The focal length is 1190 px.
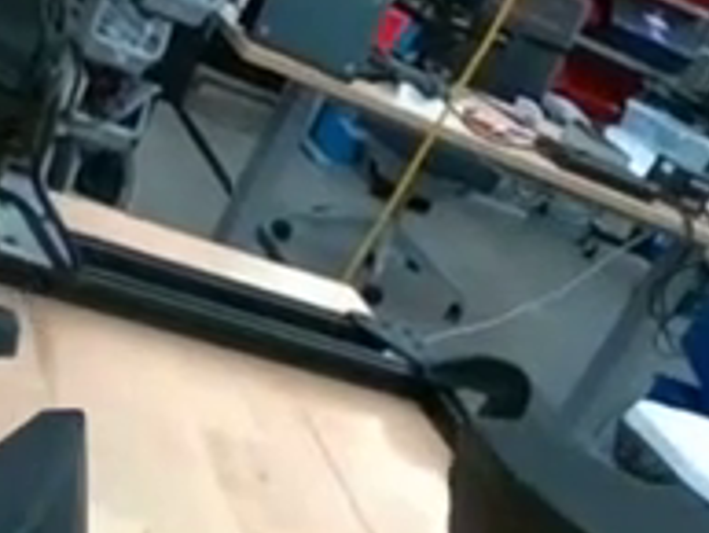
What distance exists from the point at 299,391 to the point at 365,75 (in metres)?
1.778

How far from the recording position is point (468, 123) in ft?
8.568

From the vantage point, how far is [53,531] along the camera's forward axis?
3.28 inches

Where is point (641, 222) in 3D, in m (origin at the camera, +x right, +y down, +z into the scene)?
(0.603, -0.097, 2.723)

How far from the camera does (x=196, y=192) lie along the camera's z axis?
11.563 feet

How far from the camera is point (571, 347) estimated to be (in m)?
3.966

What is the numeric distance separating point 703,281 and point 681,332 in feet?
0.640

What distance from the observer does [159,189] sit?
3.410 m

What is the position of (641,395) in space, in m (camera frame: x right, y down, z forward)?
(0.750, 0.345, 3.394)

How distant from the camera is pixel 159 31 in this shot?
2258 millimetres

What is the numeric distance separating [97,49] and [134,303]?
1.584 metres

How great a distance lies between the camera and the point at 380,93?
2.421 metres

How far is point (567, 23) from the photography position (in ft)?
11.814

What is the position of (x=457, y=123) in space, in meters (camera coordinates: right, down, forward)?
(0.200, -0.297, 2.533)

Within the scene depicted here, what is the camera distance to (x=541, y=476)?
93mm
